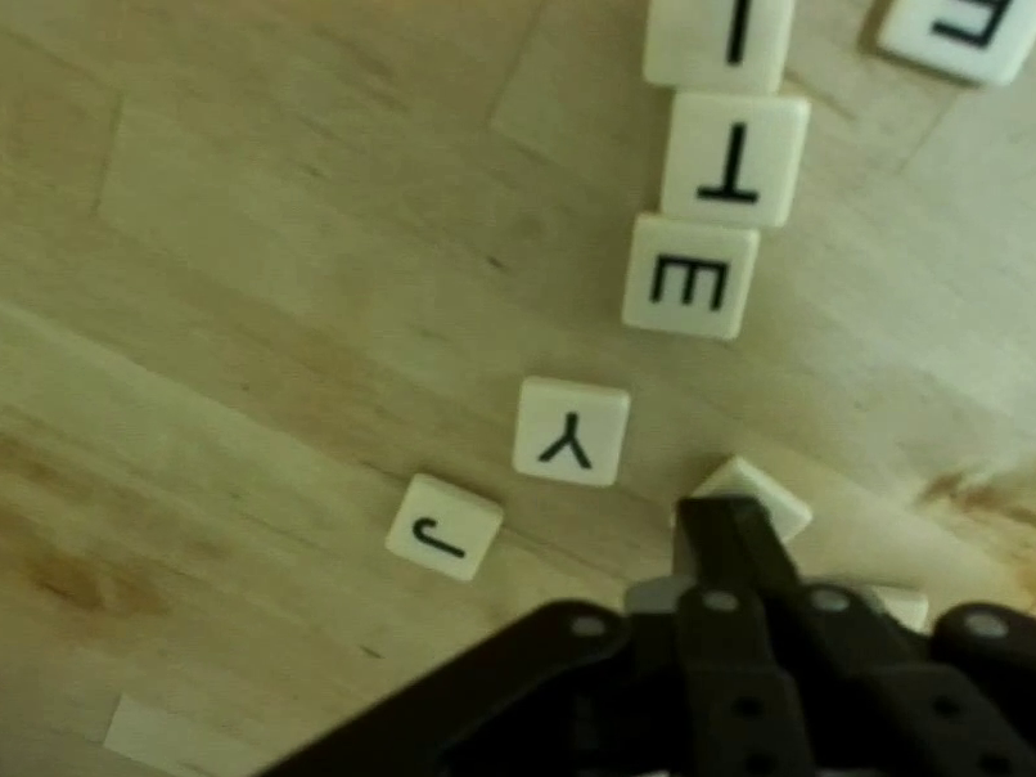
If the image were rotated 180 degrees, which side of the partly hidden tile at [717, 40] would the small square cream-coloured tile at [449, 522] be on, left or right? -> right
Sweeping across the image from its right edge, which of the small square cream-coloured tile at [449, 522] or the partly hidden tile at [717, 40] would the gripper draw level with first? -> the partly hidden tile
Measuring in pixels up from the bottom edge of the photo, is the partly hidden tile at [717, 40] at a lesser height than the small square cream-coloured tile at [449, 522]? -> no
